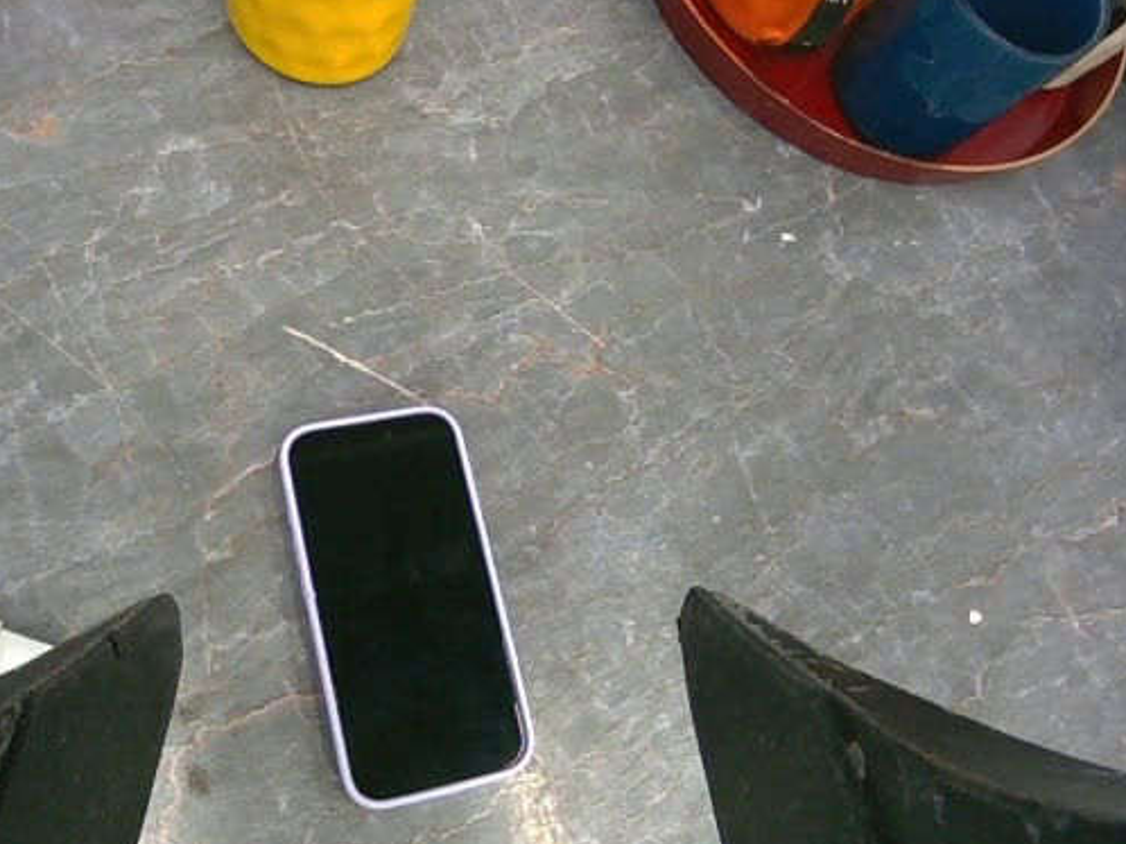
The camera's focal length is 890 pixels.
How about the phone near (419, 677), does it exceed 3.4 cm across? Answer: Yes.
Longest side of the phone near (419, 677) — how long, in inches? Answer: 5.9 in.
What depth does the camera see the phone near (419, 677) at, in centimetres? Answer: 34.0 cm.
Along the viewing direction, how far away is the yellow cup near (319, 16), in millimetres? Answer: 361 mm.
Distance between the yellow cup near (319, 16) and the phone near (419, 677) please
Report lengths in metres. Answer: 0.270 m.
